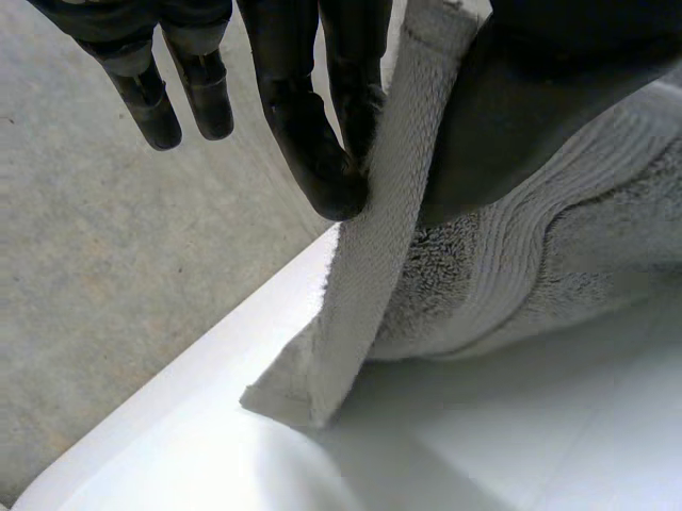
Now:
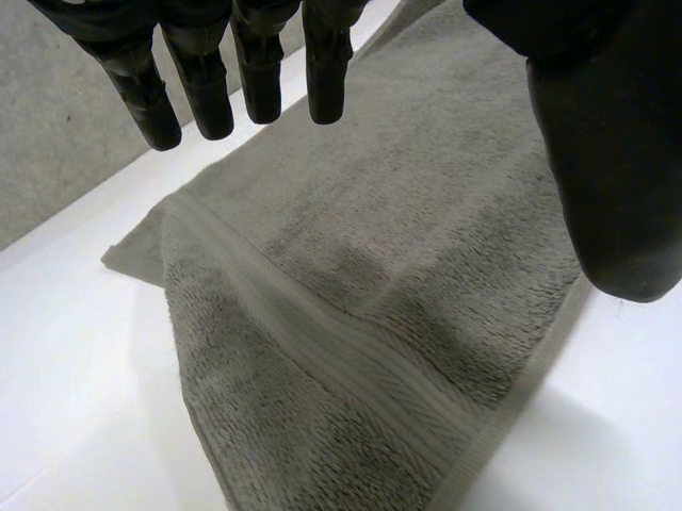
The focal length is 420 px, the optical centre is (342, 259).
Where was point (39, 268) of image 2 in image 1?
[161, 445]
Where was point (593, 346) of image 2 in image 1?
out of view
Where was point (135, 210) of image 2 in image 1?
[262, 369]
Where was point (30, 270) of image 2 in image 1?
[150, 447]
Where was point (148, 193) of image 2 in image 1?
[271, 346]
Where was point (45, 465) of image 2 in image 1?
out of view
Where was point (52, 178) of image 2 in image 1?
[162, 331]
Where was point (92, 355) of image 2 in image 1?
out of view
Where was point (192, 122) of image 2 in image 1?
[294, 259]
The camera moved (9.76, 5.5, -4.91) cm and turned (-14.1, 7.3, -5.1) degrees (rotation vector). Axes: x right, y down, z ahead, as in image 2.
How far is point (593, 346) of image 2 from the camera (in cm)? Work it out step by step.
Same point in image 1: out of view, so can't triangulate
Depth ~ 16.9 cm
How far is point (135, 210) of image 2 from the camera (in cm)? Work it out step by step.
Same point in image 1: (262, 369)
Lens distortion: small
Corrected for the turn = (262, 369) rotated by (14.1, -7.3, 5.1) degrees = (203, 255)
Parallax in x = 203 - 135 = 68 px
Pixels from centre = 203 - 342 = -139 px
Depth = (focal length * move right - pixels from centre * move ahead) / parallax = (420 * 9.76 - (-139) * (-4.91)) / 68 = (4099.2 - 682.49) / 68 = 3416.71 / 68 = 50.2 cm
